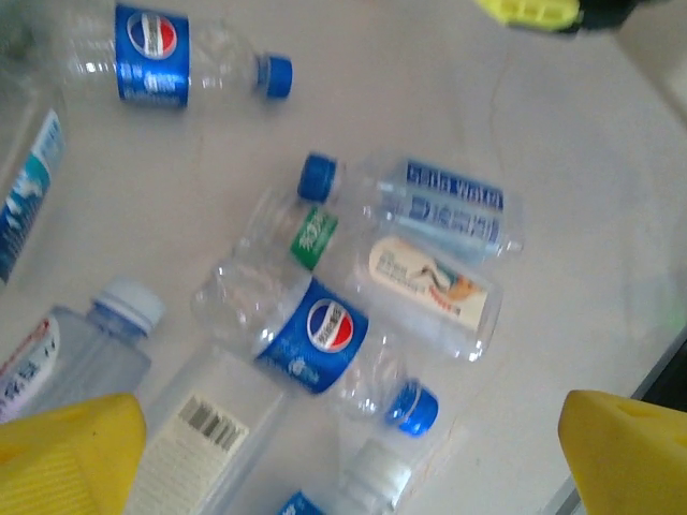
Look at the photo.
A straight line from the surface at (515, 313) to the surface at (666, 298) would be 186 mm long.
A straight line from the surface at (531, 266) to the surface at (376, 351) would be 197 mm long.
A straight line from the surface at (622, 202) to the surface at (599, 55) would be 215 mm long.
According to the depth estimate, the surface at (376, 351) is 234 mm from the camera.
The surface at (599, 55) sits 521 mm from the camera.
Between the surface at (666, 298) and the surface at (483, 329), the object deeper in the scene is the surface at (666, 298).
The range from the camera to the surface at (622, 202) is 435 mm.
